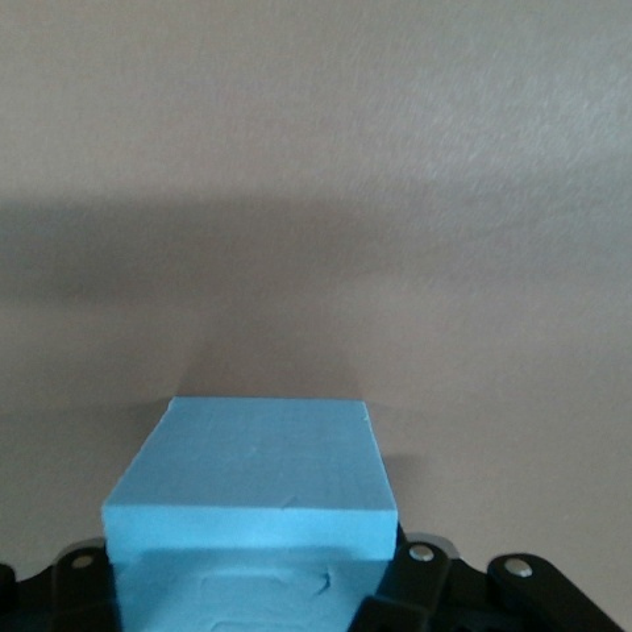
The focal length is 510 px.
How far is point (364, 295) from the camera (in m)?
0.15
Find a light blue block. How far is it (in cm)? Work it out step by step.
Position in the image: (249, 516)
Opposite edges: (103, 514), (396, 514)
Size in the image = 396 - 103 = 293 px
Real size ~ 6.1 cm
Distance = focal length * real size / size in the image = 510 * 6.1 / 293 = 10.6 cm
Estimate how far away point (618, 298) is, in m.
0.15
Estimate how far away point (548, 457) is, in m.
0.16
